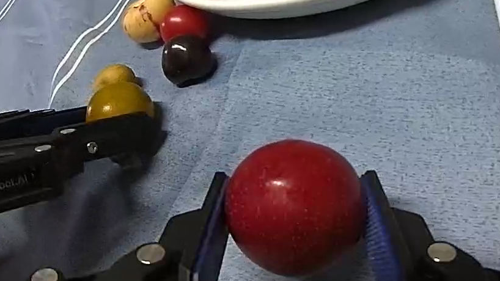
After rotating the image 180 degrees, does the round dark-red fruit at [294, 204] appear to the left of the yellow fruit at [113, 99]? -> yes
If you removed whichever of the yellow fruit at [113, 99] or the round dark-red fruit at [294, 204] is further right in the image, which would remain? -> the yellow fruit
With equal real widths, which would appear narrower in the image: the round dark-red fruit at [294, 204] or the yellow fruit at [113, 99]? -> the yellow fruit
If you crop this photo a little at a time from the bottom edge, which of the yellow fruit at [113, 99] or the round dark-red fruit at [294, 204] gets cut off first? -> the round dark-red fruit
